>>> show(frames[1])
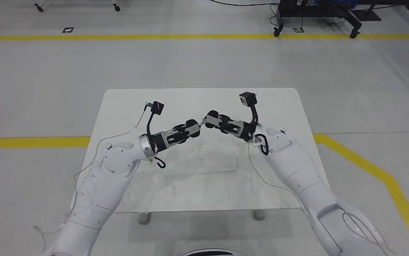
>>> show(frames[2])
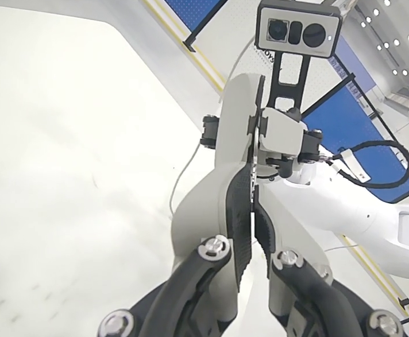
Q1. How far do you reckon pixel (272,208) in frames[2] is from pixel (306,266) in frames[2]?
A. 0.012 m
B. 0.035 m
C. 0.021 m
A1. B.

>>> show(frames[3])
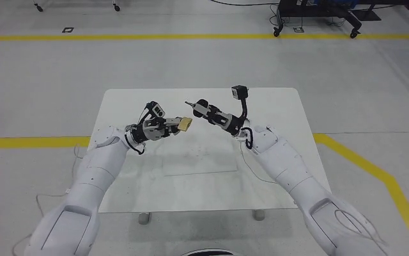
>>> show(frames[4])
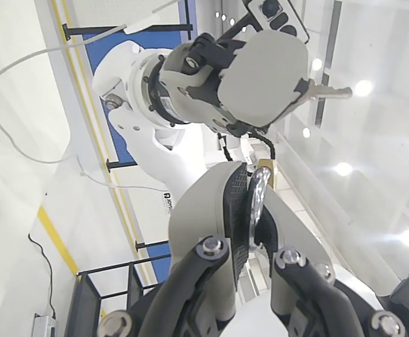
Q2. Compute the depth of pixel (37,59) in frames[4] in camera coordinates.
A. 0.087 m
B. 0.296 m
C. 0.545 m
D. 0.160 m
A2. C.

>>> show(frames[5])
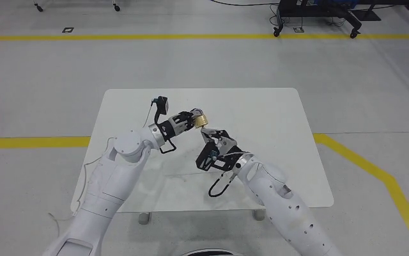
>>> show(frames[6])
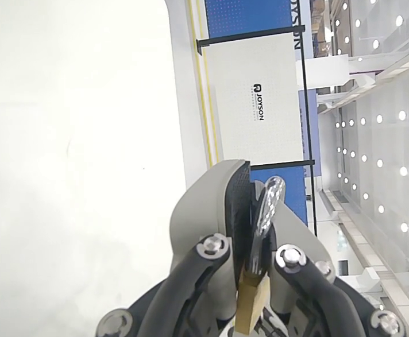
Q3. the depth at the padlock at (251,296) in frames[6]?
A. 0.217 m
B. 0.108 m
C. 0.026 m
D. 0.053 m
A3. B.

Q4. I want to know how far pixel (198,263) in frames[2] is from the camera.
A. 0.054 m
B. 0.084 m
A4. B.

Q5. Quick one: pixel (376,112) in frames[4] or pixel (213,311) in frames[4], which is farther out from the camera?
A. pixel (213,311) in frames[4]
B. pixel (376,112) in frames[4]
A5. B.

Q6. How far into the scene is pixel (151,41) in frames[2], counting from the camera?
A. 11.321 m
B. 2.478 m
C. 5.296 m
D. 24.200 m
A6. B.

